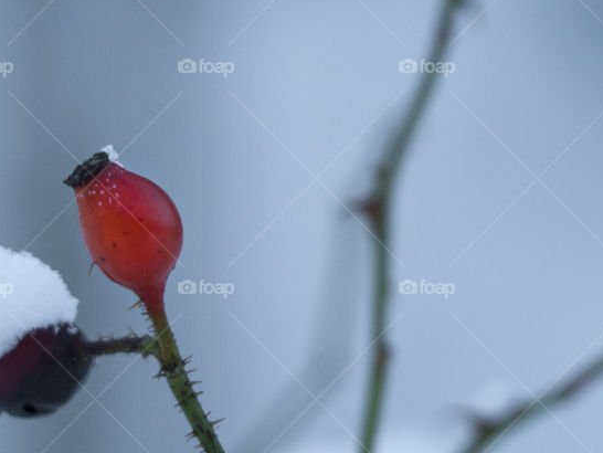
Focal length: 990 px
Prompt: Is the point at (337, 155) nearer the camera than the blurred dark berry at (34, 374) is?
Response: Nope

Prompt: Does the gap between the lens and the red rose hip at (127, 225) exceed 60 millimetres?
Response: Yep

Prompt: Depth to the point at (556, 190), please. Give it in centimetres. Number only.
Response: 15.8

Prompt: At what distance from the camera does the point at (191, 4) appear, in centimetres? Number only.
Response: 16.1

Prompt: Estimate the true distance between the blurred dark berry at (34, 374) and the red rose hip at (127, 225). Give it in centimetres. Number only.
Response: 2.5

